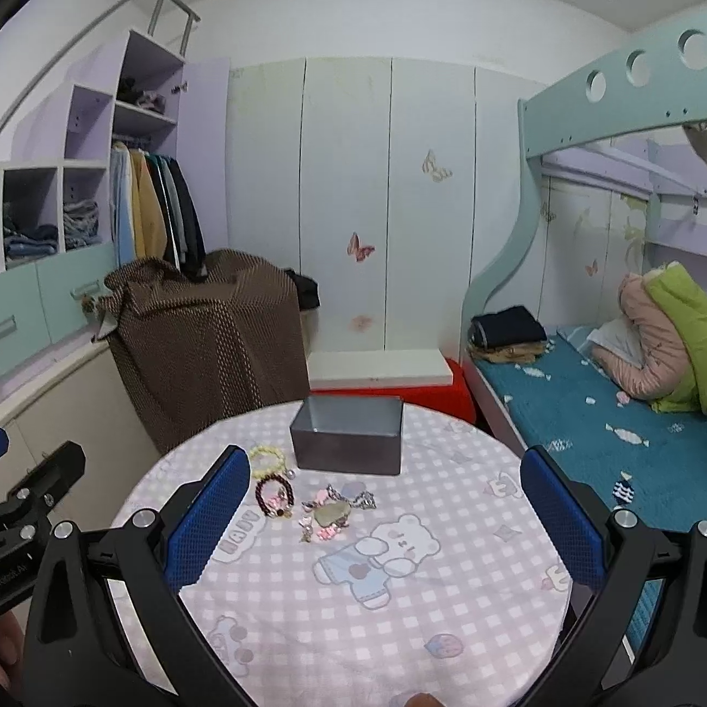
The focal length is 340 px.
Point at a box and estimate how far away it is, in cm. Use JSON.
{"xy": [347, 435], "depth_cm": 40.1}
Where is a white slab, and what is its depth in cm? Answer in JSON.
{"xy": [385, 376], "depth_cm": 137.0}
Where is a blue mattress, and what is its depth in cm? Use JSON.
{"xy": [630, 435], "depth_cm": 85.9}
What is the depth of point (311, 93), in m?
1.15
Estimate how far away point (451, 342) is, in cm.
164.7
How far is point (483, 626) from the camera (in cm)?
21.7
